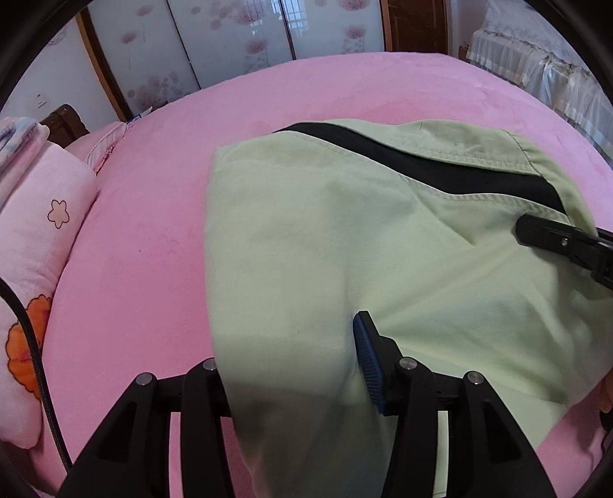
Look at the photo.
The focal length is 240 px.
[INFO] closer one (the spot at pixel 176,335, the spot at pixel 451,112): the spot at pixel 176,335
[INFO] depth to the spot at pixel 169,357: 16 cm
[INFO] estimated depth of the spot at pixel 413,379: 7 cm
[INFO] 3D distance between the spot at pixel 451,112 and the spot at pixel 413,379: 47 cm
